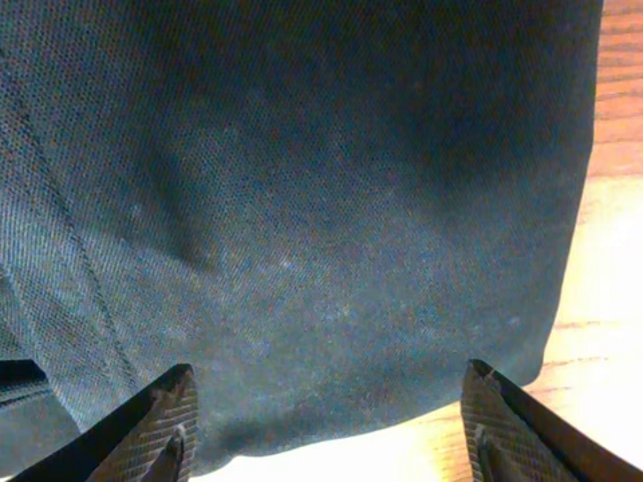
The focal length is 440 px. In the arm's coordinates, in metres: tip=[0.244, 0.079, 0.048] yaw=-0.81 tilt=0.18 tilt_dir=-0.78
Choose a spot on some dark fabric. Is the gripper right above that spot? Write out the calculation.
Dark fabric: at (303, 201)
Spot straight below the gripper: (298, 279)
Error right in the picture ≈ 0.001 m
Error up in the picture ≈ 0.026 m
Picture right, in the arm's axes = (cos(yaw), sin(yaw)) = (cos(-0.81), sin(-0.81)) = (0.689, -0.724)
Picture up, in the arm's axes = (-sin(yaw), cos(yaw)) = (0.724, 0.689)
Move = error right · picture right + error up · picture up = 0.001 · (0.689, -0.724) + 0.026 · (0.724, 0.689) = (0.020, 0.017) m
Goal = tip + move = (0.244, 0.079) + (0.020, 0.017) = (0.264, 0.096) m
Distance to move = √(0.020² + 0.017²) = 0.026 m
Lined up (within 0.02 m)? 0.026 ≥ 0.02, so no
